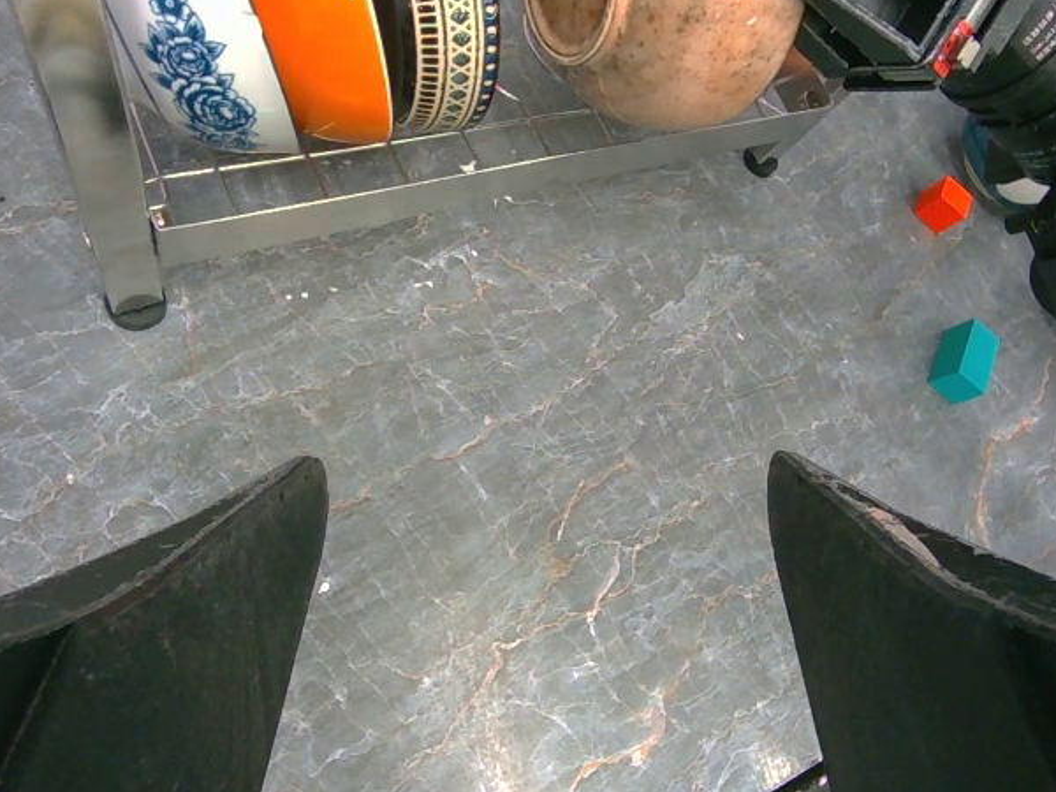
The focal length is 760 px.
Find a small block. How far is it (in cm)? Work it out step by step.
Pixel: (963, 359)
Edge pixels: (951, 402), (978, 320)
Apparent span = sqrt((978 - 951)^2 + (402 - 320)^2) = 86 px
Real span: about 5.8 cm
Depth = focal length * real span / apparent span = 760 * 5.8 / 86 = 51.3 cm
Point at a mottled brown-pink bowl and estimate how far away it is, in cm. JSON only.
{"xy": [664, 25], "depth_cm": 27.3}
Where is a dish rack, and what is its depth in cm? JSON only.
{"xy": [145, 210], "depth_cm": 25.5}
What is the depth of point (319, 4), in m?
0.251
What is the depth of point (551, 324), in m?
0.401
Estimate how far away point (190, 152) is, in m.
0.349
